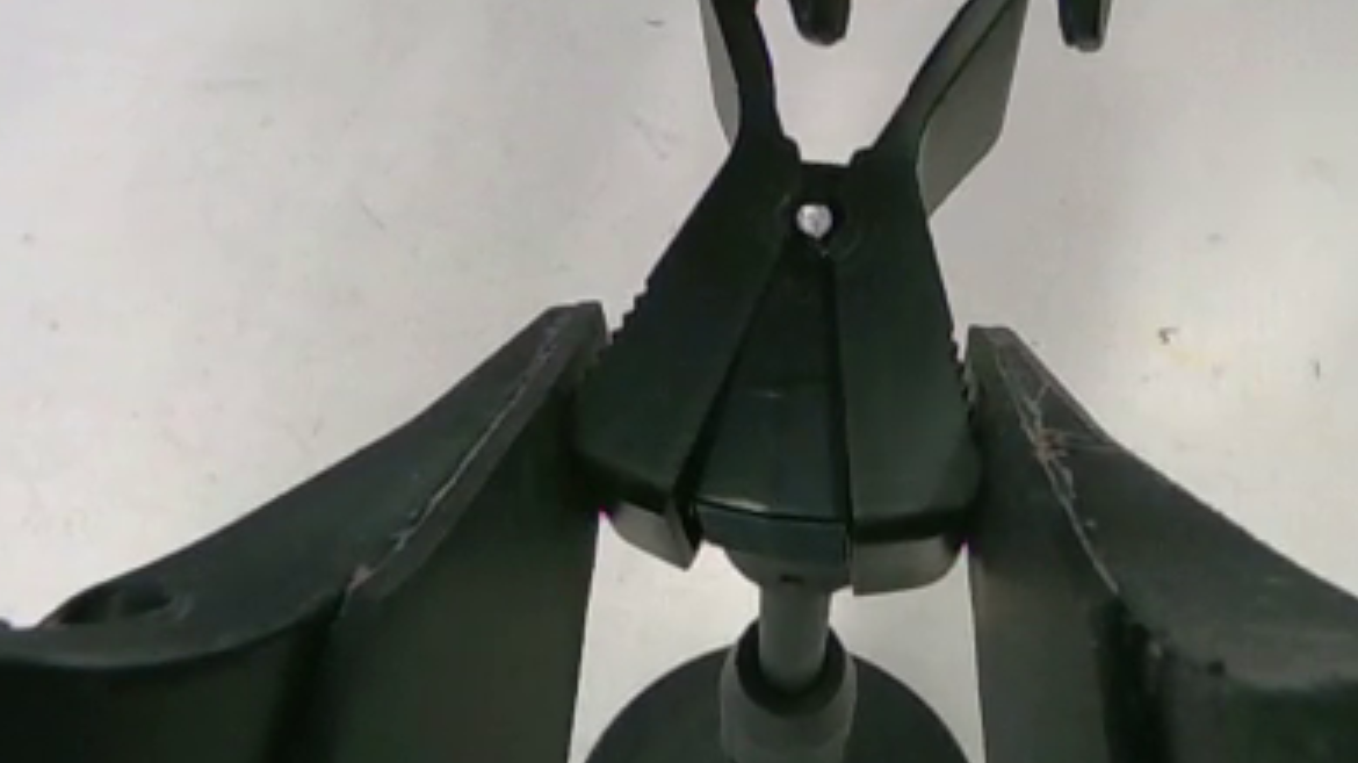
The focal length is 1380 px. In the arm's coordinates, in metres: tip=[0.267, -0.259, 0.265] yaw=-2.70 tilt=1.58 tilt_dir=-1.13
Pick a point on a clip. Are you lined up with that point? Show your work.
Clip: pixel (785, 353)
Going straight down, the gripper lands at: (782, 350)
Error right in the picture ≈ 0.001 m
Error up in the picture ≈ -0.010 m
Picture right, in the arm's axes = (cos(yaw), sin(yaw)) = (cos(-2.70), sin(-2.70)) = (-0.904, -0.427)
Picture up, in the arm's axes = (-sin(yaw), cos(yaw)) = (0.427, -0.904)
Move = error right × picture right + error up × picture up = 0.001 × (-0.904, -0.427) + (-0.010) × (0.427, -0.904) = (-0.005, 0.009) m
Target = tip + move = (0.267, -0.259) + (-0.005, 0.009) = (0.262, -0.250) m
Distance to move = √((-0.005)² + 0.009²) = 0.010 m
Lined up (within 0.02 m)? 0.010 < 0.02, so yes
